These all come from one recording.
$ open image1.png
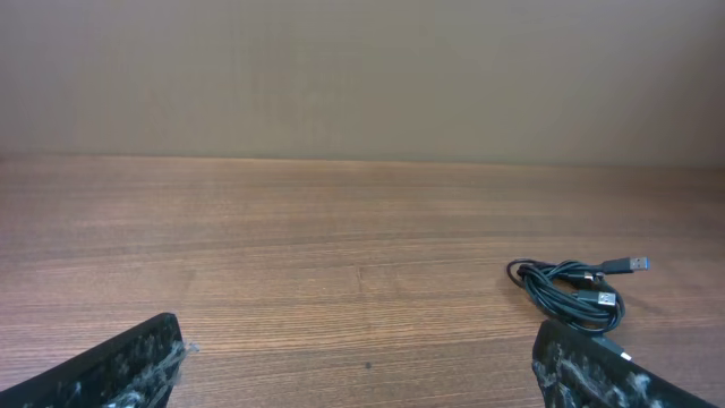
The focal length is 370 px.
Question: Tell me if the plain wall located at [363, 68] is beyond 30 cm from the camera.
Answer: yes

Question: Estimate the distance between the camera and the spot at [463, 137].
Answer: 65.4 cm

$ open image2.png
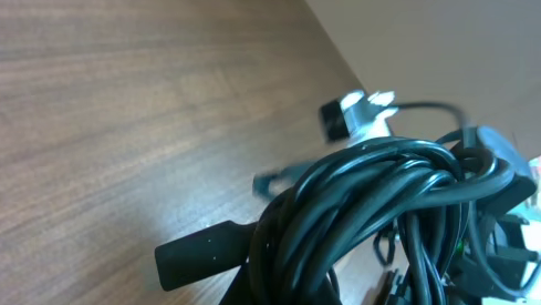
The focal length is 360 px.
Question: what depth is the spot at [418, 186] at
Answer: 9.1 cm

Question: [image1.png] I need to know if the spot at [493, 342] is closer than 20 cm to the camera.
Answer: no

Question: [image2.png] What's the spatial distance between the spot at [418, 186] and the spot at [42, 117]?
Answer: 37.2 cm

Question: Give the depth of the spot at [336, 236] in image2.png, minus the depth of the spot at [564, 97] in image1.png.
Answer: -56.0 cm

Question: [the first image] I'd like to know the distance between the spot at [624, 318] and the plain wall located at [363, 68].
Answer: 46.1 cm

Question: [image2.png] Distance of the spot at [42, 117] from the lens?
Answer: 35.4 cm

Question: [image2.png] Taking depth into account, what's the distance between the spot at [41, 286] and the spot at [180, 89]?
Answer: 28.8 cm

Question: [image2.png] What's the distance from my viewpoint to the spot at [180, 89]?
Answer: 49.5 cm

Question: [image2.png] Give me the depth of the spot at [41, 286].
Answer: 29.0 cm

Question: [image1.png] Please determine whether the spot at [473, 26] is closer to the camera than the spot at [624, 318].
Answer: no

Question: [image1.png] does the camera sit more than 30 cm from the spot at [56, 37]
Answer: yes

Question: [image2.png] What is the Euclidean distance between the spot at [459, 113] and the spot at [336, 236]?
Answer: 88.4 cm

